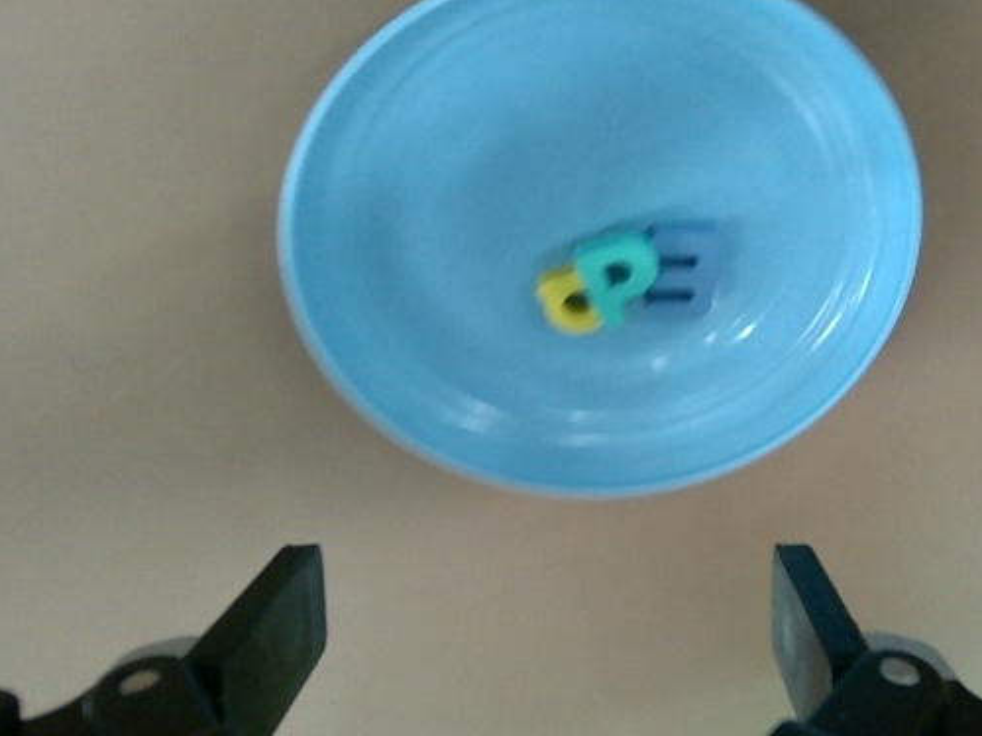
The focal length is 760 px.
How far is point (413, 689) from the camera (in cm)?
39.6
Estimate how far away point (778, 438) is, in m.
0.276
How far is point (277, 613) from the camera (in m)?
0.128
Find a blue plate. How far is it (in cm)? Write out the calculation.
Position in the image: (574, 97)
Edge pixels: (279, 222), (920, 222)
Size in pixels = 920 - 279 = 641 px
Actual size ≈ 19.1 cm
Depth = focal length · actual size / size in pixels = 760 · 19.1 / 641 = 22.6 cm
